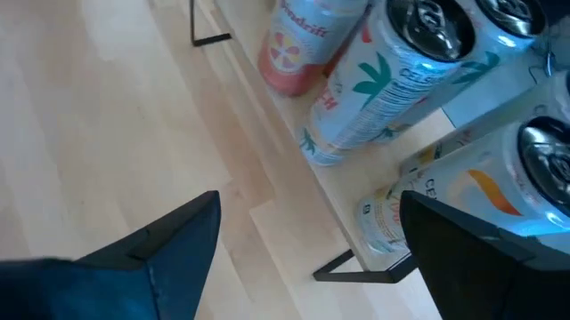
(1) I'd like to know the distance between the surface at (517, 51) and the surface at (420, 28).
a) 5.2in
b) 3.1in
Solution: b
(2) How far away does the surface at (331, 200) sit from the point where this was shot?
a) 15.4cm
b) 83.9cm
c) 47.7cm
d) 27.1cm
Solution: d
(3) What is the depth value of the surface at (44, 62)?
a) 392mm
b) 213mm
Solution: a
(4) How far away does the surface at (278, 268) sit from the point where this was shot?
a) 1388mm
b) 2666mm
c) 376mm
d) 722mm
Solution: c
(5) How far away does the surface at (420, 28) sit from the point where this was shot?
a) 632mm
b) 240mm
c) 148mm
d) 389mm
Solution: c
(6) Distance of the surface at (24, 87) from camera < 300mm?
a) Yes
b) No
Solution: b
